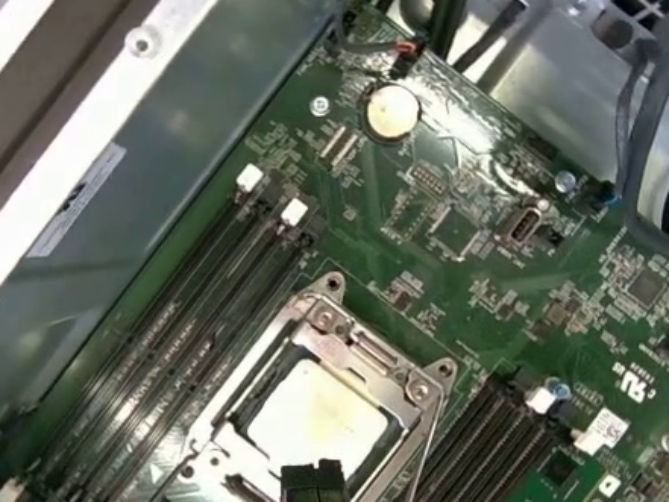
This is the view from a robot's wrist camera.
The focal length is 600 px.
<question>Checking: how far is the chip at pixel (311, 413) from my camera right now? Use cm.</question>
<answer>About 22.9 cm.</answer>
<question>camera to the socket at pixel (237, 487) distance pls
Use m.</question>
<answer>Close to 0.230 m.</answer>
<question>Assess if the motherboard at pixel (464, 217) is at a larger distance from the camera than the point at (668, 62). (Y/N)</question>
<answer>Y</answer>
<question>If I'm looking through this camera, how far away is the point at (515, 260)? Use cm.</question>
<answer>Maybe 24.5 cm.</answer>
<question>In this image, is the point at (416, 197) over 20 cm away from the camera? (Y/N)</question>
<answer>Y</answer>
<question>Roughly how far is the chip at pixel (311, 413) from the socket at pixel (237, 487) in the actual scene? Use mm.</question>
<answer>Estimated: 42 mm.</answer>
